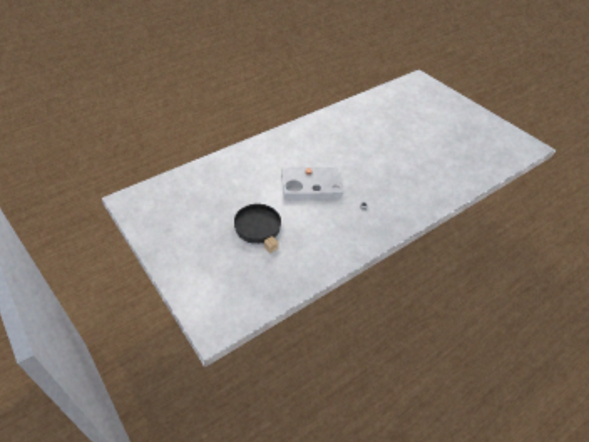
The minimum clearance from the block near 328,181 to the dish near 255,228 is 0.059 m.
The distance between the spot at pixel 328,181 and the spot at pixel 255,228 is 0.252 m.
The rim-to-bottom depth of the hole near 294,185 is 0.020 m.
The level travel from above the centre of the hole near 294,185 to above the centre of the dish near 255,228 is 0.158 m.
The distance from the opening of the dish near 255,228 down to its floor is 0.017 m.
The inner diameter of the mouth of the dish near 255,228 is 0.116 m.
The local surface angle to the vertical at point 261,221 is 90 degrees.
